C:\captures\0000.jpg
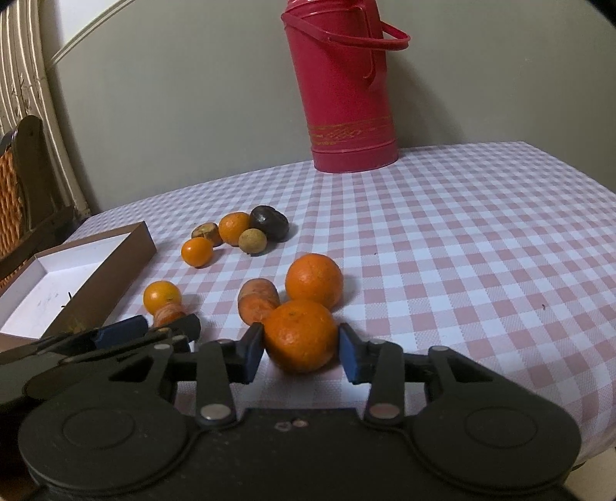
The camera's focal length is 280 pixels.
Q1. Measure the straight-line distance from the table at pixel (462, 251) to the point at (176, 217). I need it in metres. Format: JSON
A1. {"value_m": 0.410}

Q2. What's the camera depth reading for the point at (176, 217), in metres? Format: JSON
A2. {"value_m": 0.436}

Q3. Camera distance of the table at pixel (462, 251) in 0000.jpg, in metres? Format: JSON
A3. {"value_m": 0.211}

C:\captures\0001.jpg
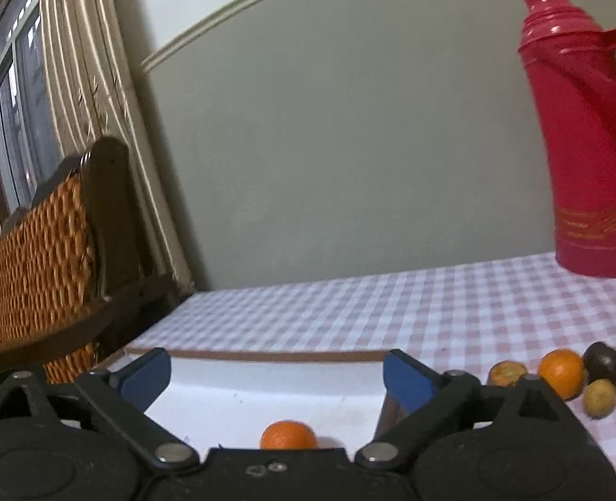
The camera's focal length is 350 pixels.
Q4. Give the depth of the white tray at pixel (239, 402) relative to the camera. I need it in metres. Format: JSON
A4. {"value_m": 0.298}

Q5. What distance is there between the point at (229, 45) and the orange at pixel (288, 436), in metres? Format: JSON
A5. {"value_m": 0.645}

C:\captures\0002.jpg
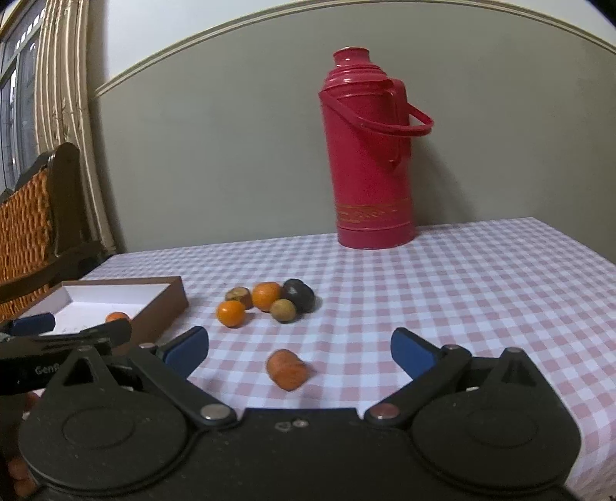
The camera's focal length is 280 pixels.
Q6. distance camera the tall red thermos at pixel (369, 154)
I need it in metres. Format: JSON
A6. {"value_m": 0.427}

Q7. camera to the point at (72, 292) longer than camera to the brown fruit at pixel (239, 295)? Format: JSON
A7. {"value": true}

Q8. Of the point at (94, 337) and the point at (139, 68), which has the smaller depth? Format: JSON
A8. {"value": "point at (94, 337)"}

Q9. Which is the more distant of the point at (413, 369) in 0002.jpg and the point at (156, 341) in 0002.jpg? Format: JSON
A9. {"value": "point at (156, 341) in 0002.jpg"}

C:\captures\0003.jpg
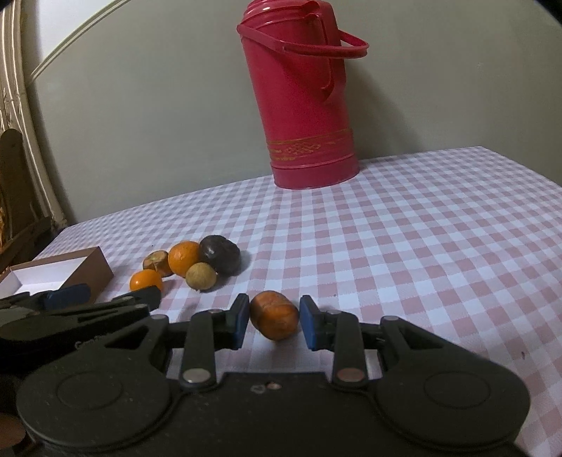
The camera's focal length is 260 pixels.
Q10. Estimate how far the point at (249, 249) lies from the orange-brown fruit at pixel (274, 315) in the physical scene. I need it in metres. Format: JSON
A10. {"value_m": 0.148}

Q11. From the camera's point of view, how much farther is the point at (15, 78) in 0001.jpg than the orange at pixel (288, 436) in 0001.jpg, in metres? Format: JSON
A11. {"value_m": 0.876}

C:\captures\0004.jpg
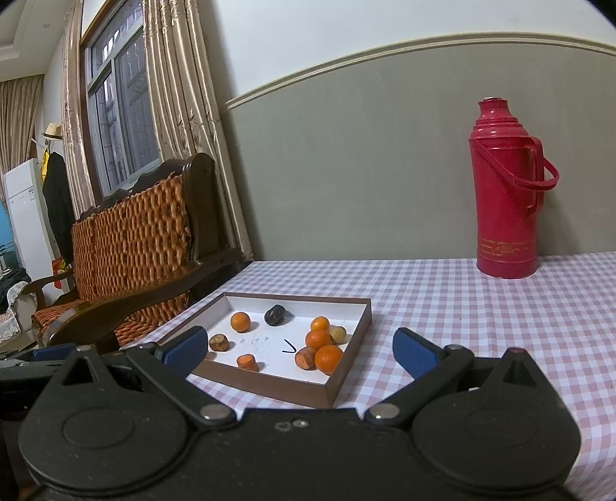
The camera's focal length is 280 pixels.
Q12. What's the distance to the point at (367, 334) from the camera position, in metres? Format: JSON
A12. {"value_m": 0.443}

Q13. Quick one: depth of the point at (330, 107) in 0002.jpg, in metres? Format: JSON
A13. {"value_m": 0.428}

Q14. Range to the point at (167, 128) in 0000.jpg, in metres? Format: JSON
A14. {"value_m": 0.563}

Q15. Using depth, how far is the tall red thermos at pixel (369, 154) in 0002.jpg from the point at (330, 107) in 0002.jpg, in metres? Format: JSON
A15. {"value_m": 0.105}

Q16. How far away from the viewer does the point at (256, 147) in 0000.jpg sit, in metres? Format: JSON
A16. {"value_m": 0.571}

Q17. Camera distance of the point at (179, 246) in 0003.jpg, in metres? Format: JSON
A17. {"value_m": 0.245}

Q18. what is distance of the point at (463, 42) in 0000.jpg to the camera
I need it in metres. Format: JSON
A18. {"value_m": 0.376}

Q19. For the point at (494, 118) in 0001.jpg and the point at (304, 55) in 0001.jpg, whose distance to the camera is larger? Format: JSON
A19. {"value": "point at (304, 55) in 0001.jpg"}

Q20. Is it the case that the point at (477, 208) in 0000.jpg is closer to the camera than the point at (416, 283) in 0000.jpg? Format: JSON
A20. {"value": false}

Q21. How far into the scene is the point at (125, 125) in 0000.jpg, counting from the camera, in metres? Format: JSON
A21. {"value_m": 0.564}

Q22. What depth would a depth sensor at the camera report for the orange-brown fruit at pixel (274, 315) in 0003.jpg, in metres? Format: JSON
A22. {"value_m": 0.130}

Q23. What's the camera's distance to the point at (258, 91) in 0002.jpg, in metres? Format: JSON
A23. {"value_m": 0.558}

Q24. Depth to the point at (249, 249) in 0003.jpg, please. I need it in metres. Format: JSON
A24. {"value_m": 0.274}

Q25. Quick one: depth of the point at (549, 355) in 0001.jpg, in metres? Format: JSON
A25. {"value_m": 0.197}

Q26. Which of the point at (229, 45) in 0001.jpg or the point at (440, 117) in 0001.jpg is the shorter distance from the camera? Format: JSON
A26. {"value": "point at (440, 117) in 0001.jpg"}

